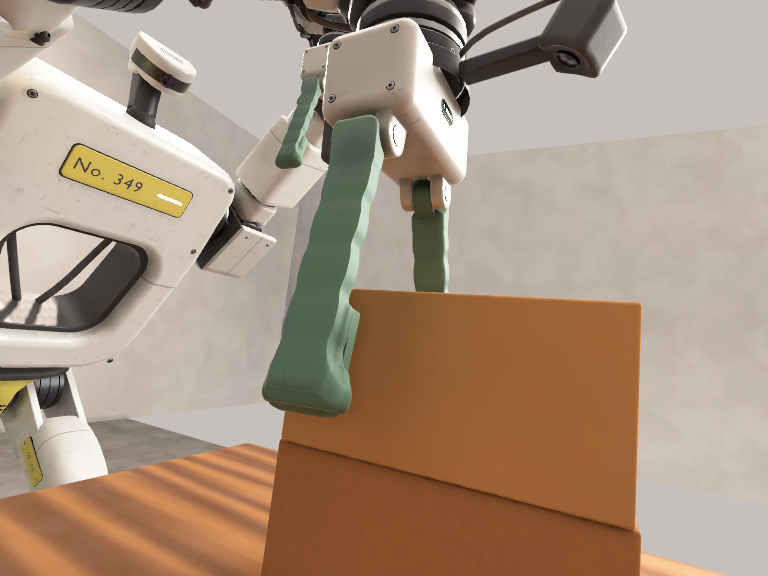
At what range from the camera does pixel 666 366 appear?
3937 millimetres

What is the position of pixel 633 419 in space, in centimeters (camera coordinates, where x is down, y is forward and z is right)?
(4.7, 14.8, 8.9)

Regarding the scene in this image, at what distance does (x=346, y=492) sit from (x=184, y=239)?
2.586 ft

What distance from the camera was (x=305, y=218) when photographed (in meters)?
6.14

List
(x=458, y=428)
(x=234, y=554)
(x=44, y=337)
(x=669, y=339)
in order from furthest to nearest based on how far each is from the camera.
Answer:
(x=669, y=339)
(x=44, y=337)
(x=234, y=554)
(x=458, y=428)

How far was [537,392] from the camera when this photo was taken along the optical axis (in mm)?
164

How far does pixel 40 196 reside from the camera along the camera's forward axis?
24.71 inches

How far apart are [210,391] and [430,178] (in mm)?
5197

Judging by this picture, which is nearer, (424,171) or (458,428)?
(458,428)

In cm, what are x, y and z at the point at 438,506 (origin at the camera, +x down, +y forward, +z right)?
(9.1, 17.4, 2.3)

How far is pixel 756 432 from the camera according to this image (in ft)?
11.75

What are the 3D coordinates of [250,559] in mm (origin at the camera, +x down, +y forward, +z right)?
(184, 282, -91)

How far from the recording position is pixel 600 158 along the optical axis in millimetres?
4501

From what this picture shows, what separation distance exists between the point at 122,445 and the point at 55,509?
11.349ft

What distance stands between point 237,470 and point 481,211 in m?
4.85

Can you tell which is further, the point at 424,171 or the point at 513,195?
the point at 513,195

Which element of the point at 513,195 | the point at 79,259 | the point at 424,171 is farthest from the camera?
the point at 513,195

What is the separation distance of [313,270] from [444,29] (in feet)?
0.48

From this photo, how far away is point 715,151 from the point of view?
405.4 cm

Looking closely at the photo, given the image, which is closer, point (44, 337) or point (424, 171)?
point (424, 171)

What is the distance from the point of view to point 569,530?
0.500ft

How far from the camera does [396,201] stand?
5518mm

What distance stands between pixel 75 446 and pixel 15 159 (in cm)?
54.1
